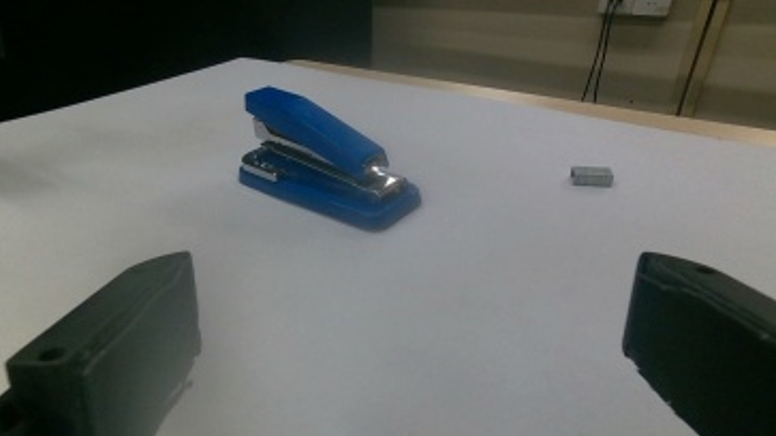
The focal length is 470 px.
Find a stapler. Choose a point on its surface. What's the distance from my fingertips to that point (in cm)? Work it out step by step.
Where the fingertips would meet: pixel (403, 266), depth ≈ 11.2 cm
Stapler: pixel (315, 165), depth ≈ 29.7 cm
Forward = object depth - fingertip depth = 29.7 - 11.2 = 18.5 cm
Right of the fingertips ≈ -4.2 cm
Down from the fingertips ≈ -5.3 cm
Straight-line distance = √(forward² + right² + down²) = √(18.5² + (-4.2)² + (-5.3)²) = 19.7 cm
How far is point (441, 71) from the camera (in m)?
1.581
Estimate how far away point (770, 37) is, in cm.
113.3
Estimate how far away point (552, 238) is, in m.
0.256
